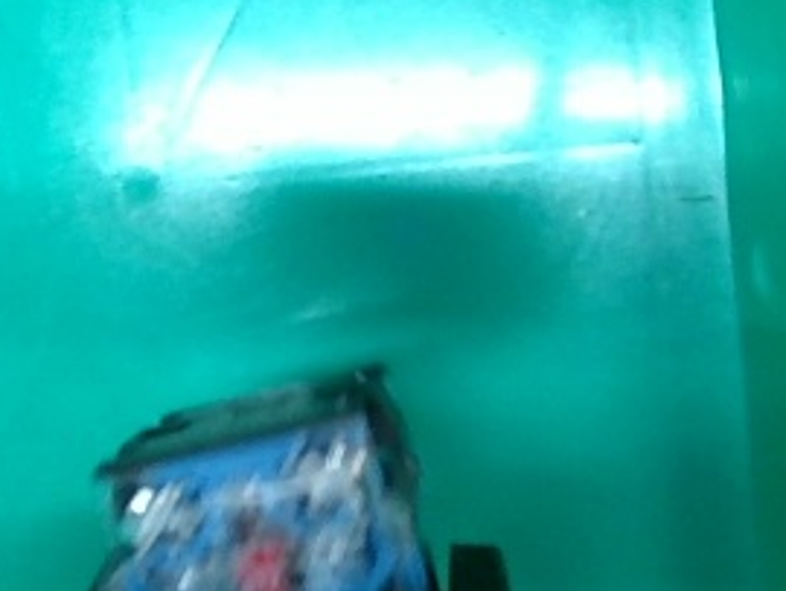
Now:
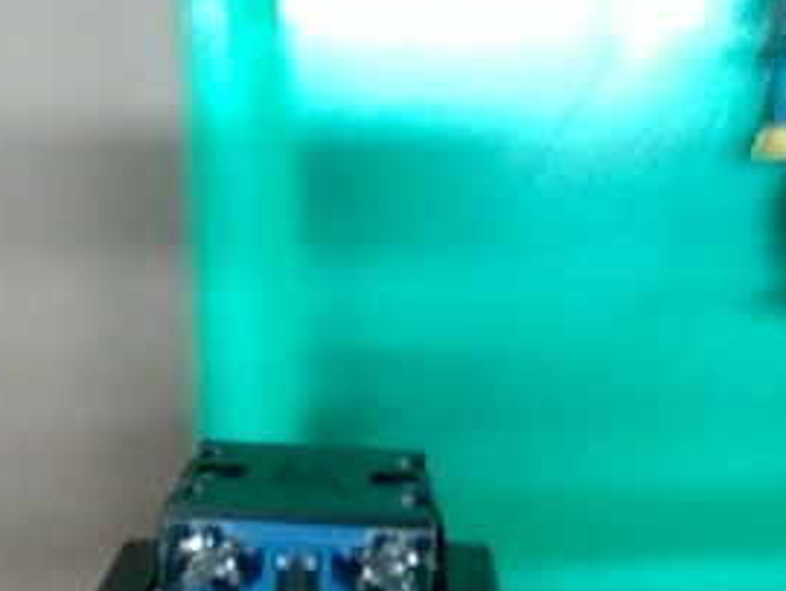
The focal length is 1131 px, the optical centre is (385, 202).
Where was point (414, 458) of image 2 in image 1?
moved
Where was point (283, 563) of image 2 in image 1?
moved
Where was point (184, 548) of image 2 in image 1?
moved
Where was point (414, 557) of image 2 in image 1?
moved
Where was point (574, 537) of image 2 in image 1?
out of view
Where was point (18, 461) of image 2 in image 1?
out of view
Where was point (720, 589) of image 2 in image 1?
out of view
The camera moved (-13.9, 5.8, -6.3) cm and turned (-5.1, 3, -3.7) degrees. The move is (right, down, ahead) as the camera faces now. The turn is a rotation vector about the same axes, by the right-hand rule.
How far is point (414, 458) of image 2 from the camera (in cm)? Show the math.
Same point in image 1: it moved, so can't triangulate
Estimated depth: about 15.5 cm
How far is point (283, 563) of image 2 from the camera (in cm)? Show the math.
Same point in image 1: it moved, so can't triangulate
Estimated depth: about 13.2 cm
